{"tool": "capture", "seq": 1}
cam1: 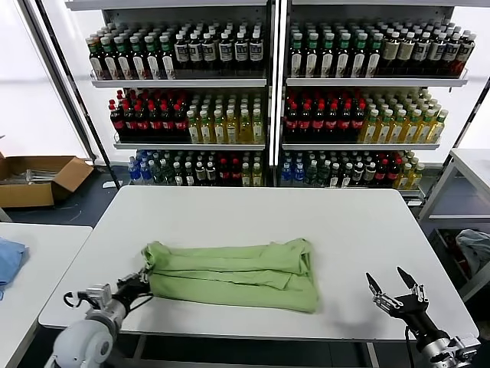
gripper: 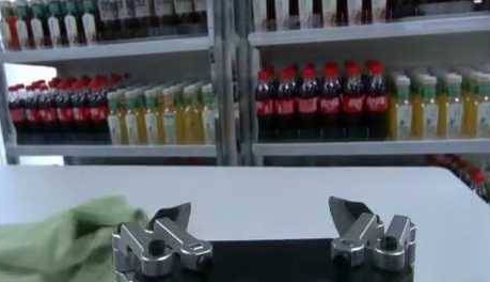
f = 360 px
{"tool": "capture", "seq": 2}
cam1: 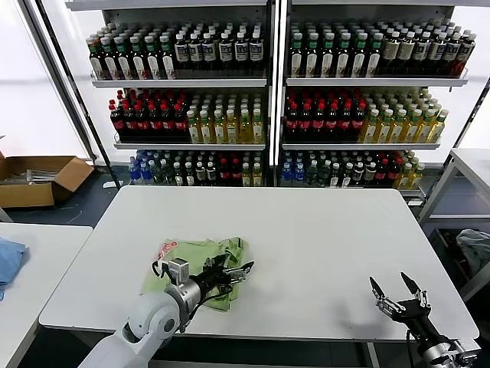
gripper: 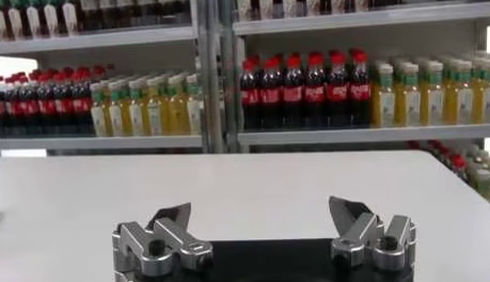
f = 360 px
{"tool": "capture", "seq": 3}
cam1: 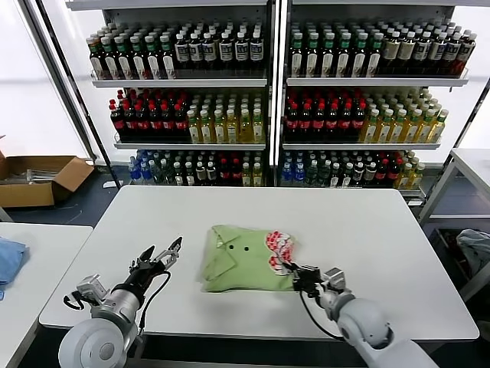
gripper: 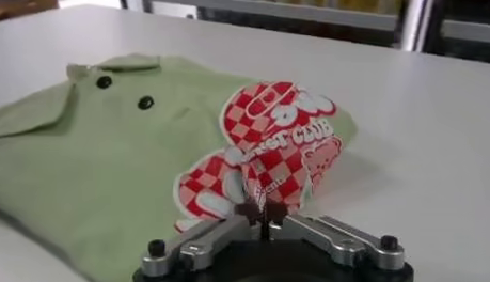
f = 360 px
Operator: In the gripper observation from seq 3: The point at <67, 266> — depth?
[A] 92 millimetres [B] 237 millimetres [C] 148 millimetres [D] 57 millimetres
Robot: B
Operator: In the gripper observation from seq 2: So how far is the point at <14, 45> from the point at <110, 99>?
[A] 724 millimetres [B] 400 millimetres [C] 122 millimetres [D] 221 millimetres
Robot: B
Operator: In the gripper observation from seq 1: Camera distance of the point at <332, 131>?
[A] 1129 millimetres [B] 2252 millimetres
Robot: A
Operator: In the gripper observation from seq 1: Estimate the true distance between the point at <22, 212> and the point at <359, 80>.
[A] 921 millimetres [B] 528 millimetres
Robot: A
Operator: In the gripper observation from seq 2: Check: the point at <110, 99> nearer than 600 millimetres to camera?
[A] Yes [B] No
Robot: B
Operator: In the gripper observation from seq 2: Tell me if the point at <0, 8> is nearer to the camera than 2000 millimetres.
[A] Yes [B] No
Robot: A
